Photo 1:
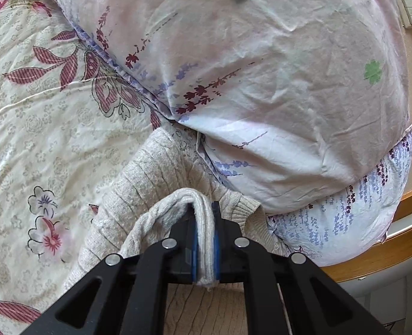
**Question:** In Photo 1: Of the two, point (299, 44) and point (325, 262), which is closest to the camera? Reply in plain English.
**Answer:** Should be point (299, 44).

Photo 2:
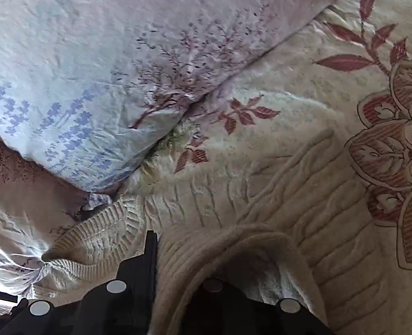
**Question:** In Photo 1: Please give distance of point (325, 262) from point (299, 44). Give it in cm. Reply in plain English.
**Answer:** 51.6 cm

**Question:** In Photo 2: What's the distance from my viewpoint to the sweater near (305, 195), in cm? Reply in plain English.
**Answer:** It's roughly 10.6 cm from the lens.

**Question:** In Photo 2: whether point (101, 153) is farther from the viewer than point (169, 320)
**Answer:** yes

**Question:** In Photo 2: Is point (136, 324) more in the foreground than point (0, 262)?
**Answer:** yes

